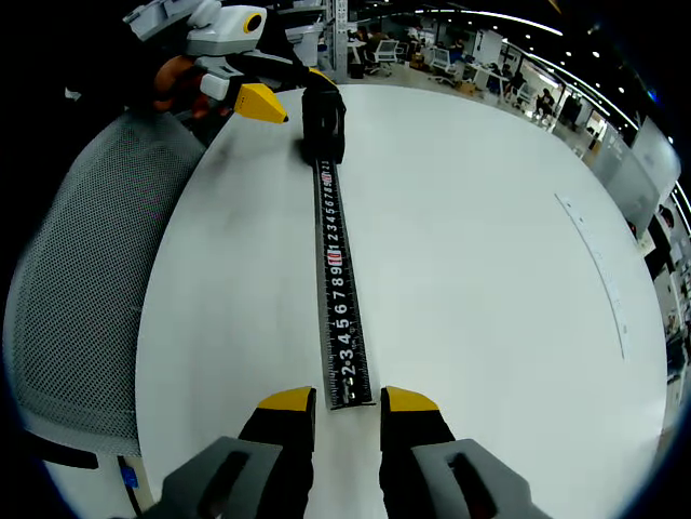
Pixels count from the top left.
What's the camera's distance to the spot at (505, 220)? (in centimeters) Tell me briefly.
The distance from the camera to the spot at (505, 220) is 21.0 centimeters.
